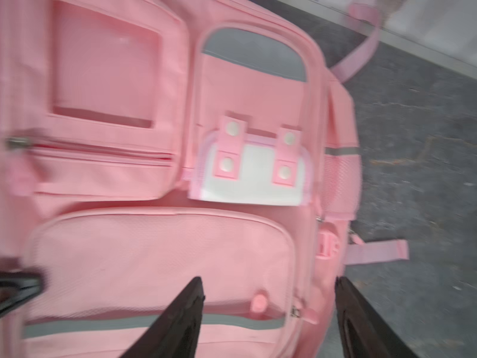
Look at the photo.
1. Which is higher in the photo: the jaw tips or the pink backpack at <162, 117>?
The pink backpack at <162, 117>
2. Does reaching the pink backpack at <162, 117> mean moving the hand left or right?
Left
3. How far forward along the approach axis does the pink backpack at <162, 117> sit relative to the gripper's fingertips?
4.4 inches
